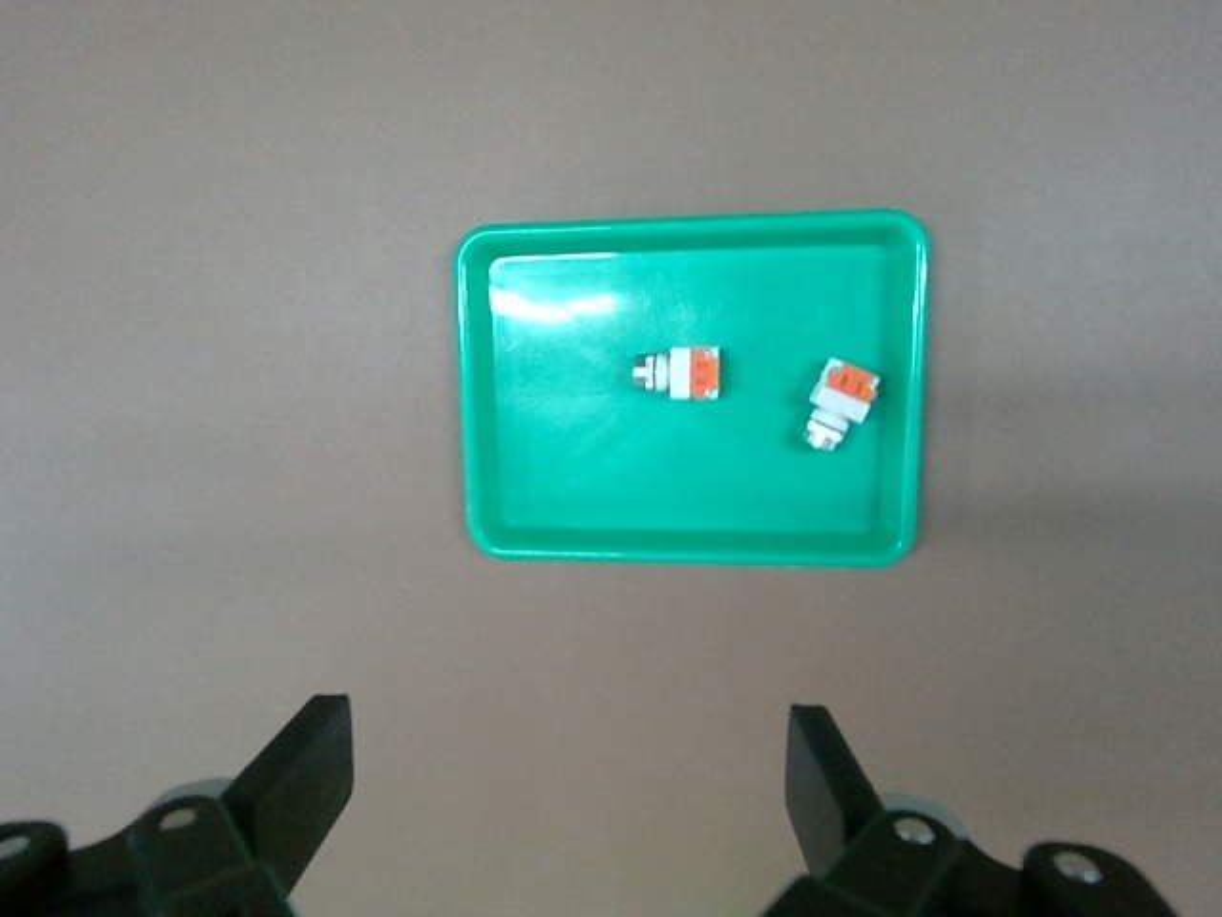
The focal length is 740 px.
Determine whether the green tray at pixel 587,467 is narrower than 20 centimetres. no
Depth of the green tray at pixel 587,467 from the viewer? 58.4 centimetres
